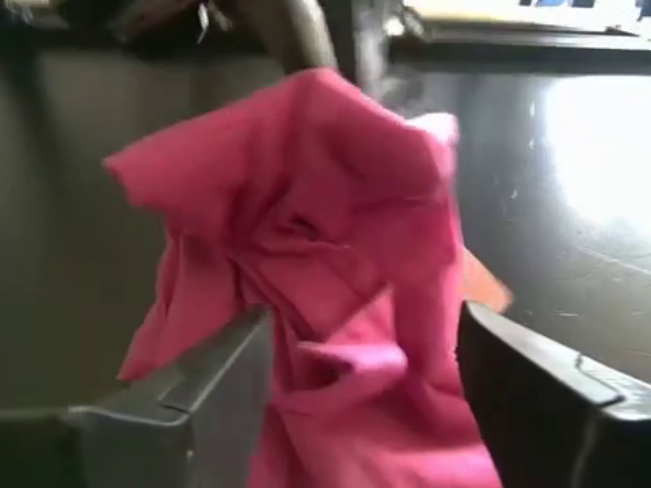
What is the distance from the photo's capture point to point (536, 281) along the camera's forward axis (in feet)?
0.803

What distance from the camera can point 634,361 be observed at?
0.211 m

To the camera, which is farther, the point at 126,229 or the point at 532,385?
the point at 126,229

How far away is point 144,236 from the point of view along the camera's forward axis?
0.841ft

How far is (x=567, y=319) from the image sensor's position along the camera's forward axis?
0.743ft

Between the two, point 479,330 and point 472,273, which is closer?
point 479,330

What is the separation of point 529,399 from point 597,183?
0.299 metres

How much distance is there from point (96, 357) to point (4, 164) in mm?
189

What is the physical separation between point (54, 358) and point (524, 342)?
201mm

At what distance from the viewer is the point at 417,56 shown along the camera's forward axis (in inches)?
18.44

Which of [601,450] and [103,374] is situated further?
[103,374]

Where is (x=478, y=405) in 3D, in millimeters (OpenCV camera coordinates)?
(32, 34, 91)

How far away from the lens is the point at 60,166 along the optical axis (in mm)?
303

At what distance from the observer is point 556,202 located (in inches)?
11.67

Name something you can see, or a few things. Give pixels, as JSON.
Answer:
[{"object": "towel", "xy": [305, 232]}]

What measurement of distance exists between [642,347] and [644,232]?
9.7 cm

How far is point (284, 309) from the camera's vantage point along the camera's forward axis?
0.128m

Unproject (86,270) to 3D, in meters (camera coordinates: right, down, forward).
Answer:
(-0.130, 0.014, 0.236)
